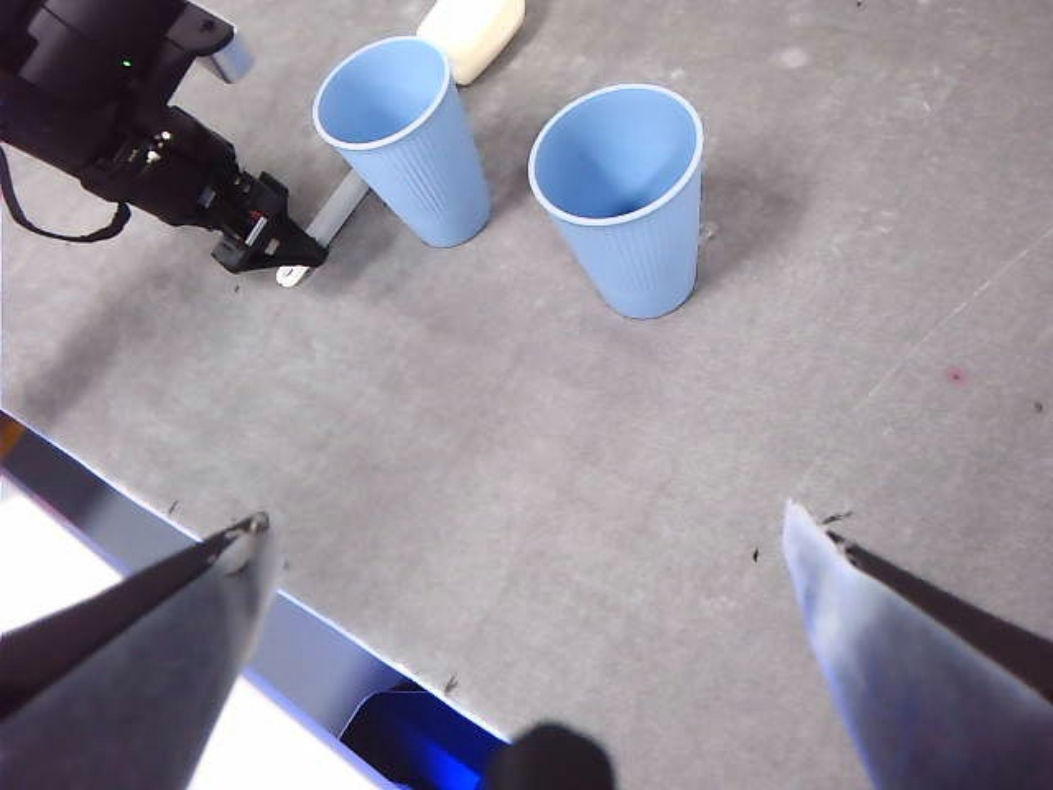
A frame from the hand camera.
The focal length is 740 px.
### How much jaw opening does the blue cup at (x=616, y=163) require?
3 inches

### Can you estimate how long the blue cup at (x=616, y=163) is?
5 inches

